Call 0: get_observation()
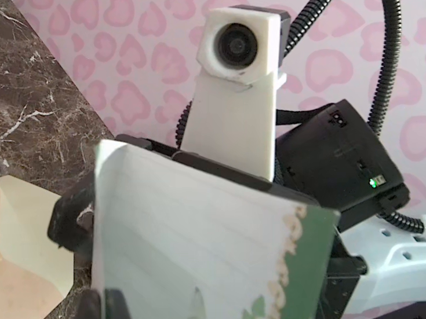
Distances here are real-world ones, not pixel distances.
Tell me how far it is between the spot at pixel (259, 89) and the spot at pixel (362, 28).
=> approx. 58.2 cm
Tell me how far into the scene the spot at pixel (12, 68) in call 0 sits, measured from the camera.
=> approx. 60.2 cm
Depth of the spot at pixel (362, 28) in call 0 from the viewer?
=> approx. 71.3 cm
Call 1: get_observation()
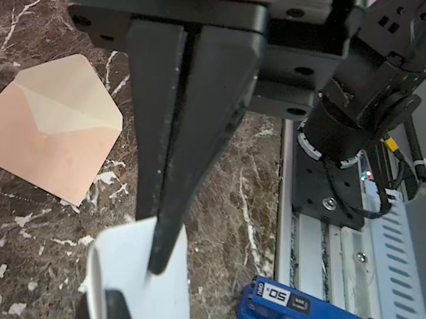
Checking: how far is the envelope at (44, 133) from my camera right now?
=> approx. 42.8 cm
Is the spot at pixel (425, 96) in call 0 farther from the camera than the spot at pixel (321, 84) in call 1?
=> yes
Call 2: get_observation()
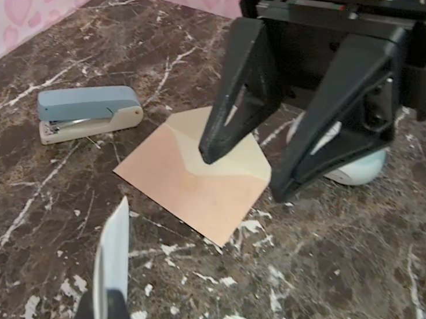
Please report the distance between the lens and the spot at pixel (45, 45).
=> approx. 69.0 cm
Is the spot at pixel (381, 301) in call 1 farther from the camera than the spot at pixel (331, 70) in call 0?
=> no
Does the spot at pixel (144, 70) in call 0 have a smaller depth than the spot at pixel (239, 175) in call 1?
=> no
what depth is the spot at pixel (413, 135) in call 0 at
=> approx. 75.3 cm
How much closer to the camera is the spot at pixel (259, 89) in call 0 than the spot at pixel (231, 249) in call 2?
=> 26.3 cm
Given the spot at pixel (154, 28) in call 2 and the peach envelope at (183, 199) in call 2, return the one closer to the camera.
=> the peach envelope at (183, 199) in call 2
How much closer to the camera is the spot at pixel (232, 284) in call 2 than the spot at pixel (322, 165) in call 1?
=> 7.2 cm
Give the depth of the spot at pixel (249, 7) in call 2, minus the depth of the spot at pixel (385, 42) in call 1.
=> -16.1 cm
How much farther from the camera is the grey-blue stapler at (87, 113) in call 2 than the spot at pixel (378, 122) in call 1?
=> 8.6 cm
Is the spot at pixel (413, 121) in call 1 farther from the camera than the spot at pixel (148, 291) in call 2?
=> yes
